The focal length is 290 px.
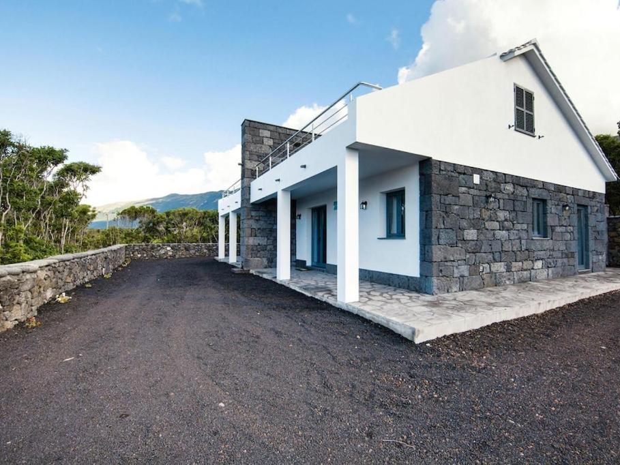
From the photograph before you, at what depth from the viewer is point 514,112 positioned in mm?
7440

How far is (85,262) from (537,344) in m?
10.0

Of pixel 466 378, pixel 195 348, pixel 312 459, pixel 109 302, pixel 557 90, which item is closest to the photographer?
pixel 312 459

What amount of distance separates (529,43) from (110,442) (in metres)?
10.5

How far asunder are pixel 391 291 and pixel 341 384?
12.2ft

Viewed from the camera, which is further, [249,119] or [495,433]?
[249,119]

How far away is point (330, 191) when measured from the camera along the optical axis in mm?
9418

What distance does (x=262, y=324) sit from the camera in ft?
14.5

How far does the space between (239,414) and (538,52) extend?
10.2 metres

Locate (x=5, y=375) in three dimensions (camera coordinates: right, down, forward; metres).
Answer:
(-2.98, 1.40, 2.77)

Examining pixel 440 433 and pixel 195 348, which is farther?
pixel 195 348

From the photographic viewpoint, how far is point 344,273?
5.24 m

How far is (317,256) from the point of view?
1075cm

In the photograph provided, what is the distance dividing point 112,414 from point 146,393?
0.31m

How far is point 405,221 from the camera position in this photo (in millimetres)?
6436

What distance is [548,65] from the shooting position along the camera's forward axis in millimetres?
7754

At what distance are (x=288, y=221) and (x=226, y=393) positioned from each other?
6298 mm

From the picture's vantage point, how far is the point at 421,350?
11.5 feet

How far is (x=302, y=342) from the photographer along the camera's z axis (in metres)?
3.70

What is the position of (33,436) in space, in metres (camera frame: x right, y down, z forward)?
(-1.88, 1.38, 1.92)

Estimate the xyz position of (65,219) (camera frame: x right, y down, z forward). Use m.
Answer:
(-9.99, -0.54, 11.57)

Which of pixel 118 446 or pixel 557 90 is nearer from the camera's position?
pixel 118 446

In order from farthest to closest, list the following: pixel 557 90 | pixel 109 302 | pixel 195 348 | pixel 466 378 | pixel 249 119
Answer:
pixel 249 119, pixel 557 90, pixel 109 302, pixel 195 348, pixel 466 378
